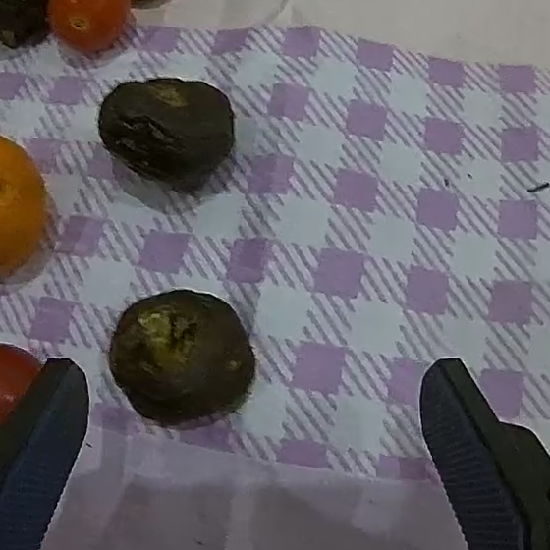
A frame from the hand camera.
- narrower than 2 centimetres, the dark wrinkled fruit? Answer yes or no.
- no
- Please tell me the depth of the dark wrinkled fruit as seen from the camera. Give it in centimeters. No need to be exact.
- The dark wrinkled fruit sits 14 centimetres from the camera.
